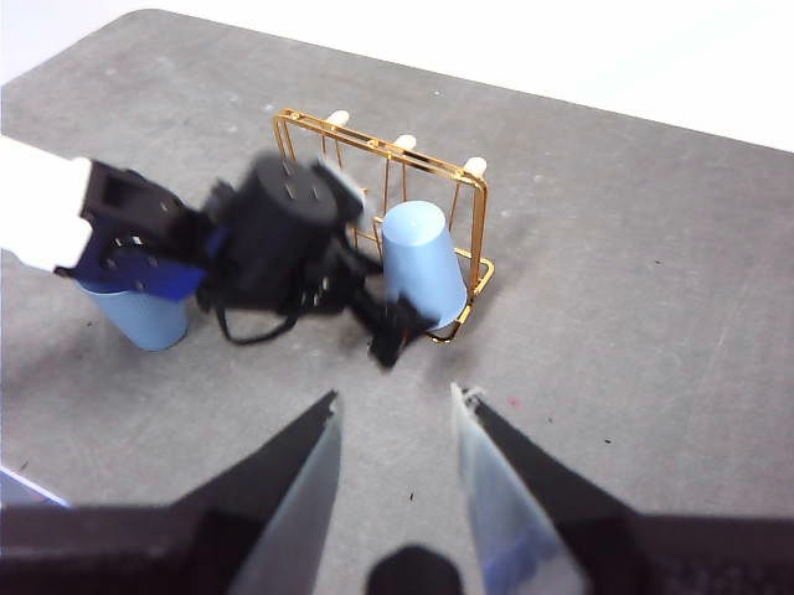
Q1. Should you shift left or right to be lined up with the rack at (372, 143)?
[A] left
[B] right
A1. [A]

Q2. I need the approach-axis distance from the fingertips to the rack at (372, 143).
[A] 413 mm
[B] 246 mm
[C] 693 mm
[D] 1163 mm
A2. [A]

